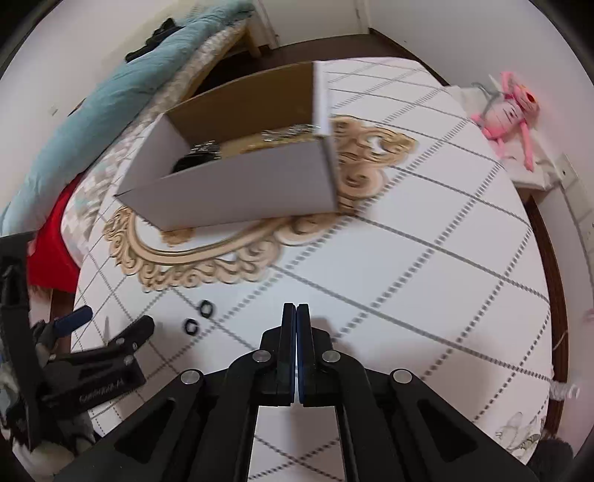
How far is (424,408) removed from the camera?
0.159 ft

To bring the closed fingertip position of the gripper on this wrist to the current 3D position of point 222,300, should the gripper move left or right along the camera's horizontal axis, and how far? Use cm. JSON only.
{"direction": "left", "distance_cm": 5.5}

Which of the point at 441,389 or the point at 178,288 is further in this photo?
the point at 178,288

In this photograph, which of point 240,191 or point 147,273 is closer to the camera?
point 240,191

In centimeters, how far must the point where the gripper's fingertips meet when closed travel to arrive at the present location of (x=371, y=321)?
4.5

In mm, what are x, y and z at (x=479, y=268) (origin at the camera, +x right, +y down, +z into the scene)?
(127, 11, 120)

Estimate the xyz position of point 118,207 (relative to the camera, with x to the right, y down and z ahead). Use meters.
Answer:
(-0.263, -0.066, 0.262)

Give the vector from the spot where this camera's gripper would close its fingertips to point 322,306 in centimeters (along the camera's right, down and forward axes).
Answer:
(1.6, -0.2, 1.2)

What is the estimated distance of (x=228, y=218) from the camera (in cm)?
17.9

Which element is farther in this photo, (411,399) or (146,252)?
(146,252)

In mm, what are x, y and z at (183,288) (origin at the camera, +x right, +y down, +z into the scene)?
(-93, 31, 174)

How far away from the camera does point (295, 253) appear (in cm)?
16.0

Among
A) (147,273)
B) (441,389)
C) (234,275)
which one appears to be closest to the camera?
(441,389)

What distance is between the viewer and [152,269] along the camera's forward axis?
0.193 metres

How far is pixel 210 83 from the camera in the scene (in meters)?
1.408

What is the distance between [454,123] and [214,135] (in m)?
0.266

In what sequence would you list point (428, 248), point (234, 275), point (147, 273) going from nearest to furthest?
point (428, 248), point (234, 275), point (147, 273)

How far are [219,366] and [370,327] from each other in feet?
0.351

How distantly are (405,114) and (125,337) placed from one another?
31.6 centimetres

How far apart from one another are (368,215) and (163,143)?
217 mm

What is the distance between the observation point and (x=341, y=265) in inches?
5.84

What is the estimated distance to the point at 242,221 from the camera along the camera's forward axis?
0.601 ft

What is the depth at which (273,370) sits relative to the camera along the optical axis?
0.244ft

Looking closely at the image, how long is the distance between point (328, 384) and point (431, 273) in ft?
0.342

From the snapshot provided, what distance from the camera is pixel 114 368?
89 mm

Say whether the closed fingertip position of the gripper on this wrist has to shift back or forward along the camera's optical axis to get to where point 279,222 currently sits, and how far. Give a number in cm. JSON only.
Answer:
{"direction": "forward", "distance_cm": 4.4}

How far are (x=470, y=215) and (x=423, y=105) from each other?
14.8 centimetres
